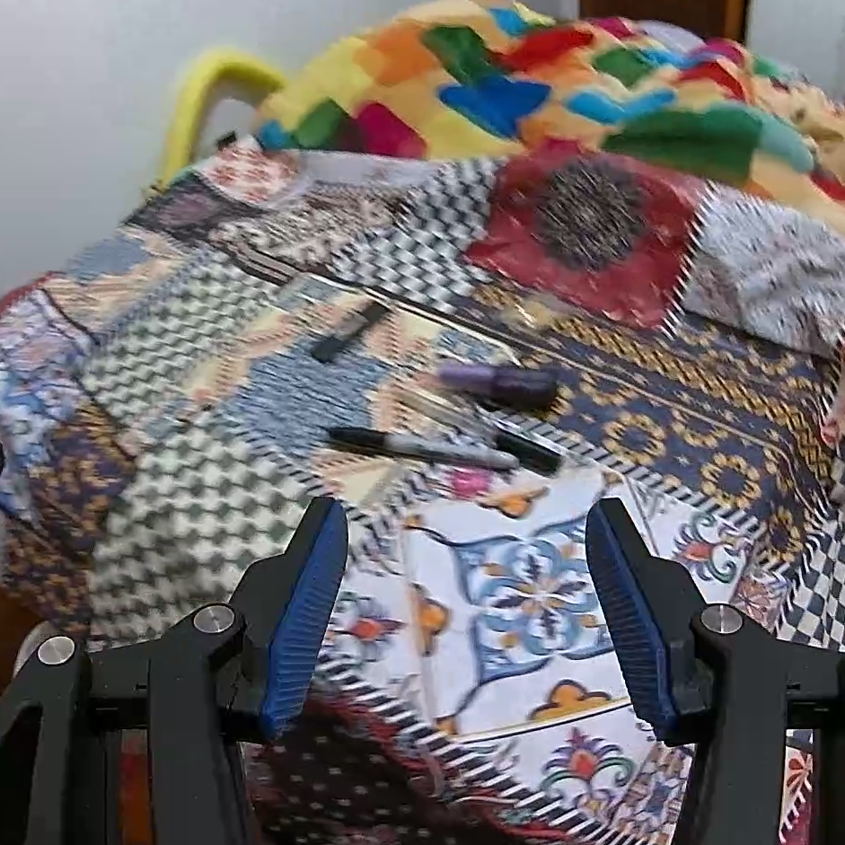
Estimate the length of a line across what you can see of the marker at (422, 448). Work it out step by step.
Physical size ≈ 13.4 cm
Opposite edges: (327, 434), (518, 463)
Apparent size = √((518 - 327)² + (463 - 434)²) = 193 px
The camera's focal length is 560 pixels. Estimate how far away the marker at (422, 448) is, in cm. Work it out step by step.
Distance = focal length × physical size / apparent size = 560 × 13.4 / 193 = 38.9 cm
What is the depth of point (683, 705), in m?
0.062
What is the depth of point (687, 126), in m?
0.483
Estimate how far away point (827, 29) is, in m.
1.288
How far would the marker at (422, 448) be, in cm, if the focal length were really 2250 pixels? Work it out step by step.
Distance = focal length × physical size / apparent size = 2250 × 13.4 / 193 = 156.2 cm
